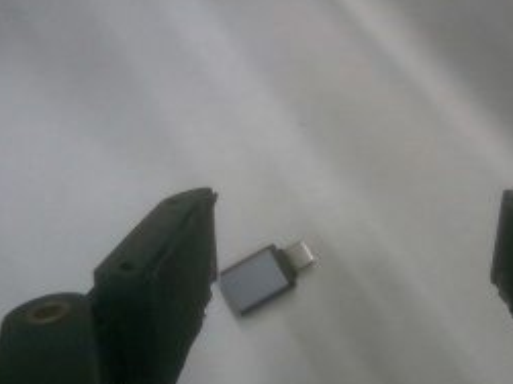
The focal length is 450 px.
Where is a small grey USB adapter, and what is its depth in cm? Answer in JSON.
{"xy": [258, 278], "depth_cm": 13.0}
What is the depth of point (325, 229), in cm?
14.2
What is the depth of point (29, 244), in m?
0.134
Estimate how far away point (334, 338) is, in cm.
13.0
